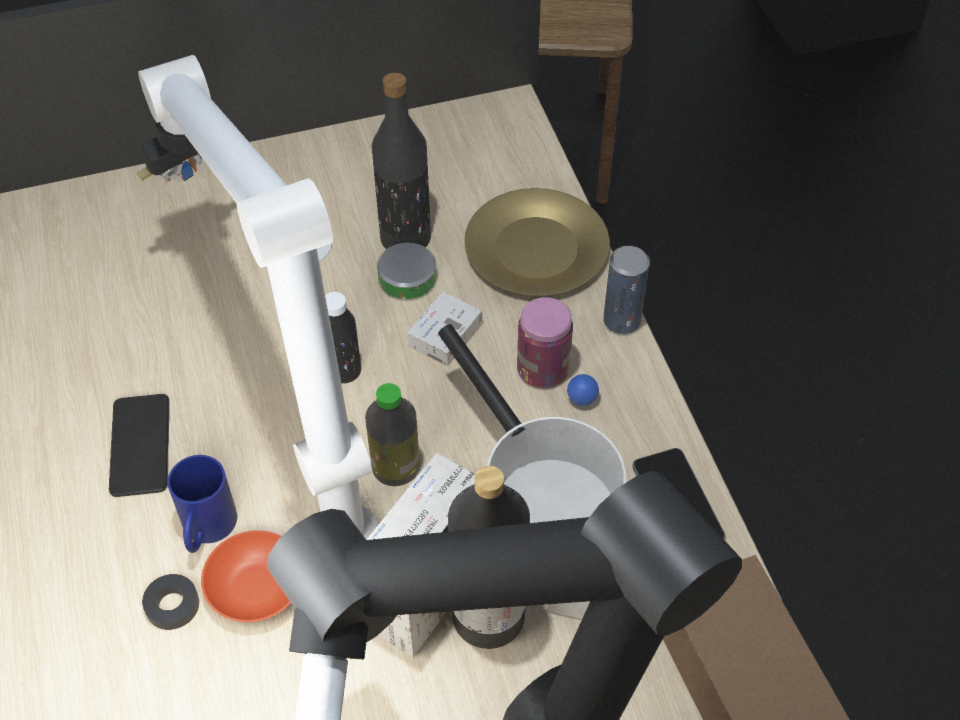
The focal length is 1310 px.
Input: Taking depth into account, what's the distance between the bottle at <344, 337> and the mug at <206, 513> (feet)?
Output: About 1.0ft
Input: Give me the range from the camera to the mug at <206, 513>. Report lengths in feet.
Output: About 5.2ft
Input: What's the z-distance of the ball at <583, 390> from the camera (feet)?
Output: About 5.7ft
Input: depth from camera for the point at <822, 299>
Report lengths in feet.
Output: About 9.4ft
Input: Estimate the distance between the camera and the point at <111, 691>. Report lengths in feet.
Output: About 5.0ft
Input: Let me know the depth of the box at <439, 317>. Report lengths in feet.
Output: About 6.0ft
